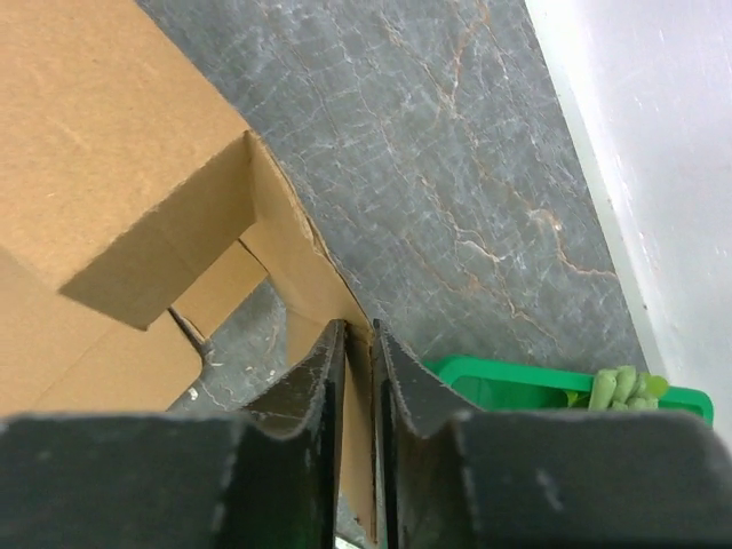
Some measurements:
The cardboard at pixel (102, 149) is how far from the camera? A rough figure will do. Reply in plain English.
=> In camera coordinates, the cardboard at pixel (102, 149) has a depth of 11cm.
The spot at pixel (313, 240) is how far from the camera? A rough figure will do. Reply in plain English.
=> In camera coordinates, the spot at pixel (313, 240) has a depth of 13cm.
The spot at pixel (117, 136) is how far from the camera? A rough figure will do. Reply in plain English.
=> In camera coordinates, the spot at pixel (117, 136) has a depth of 11cm.
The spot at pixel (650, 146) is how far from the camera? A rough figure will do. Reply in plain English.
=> In camera coordinates, the spot at pixel (650, 146) has a depth of 35cm.
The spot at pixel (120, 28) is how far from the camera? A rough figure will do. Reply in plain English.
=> In camera coordinates, the spot at pixel (120, 28) has a depth of 12cm.
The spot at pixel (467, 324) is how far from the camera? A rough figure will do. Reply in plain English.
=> In camera coordinates, the spot at pixel (467, 324) has a depth of 35cm.
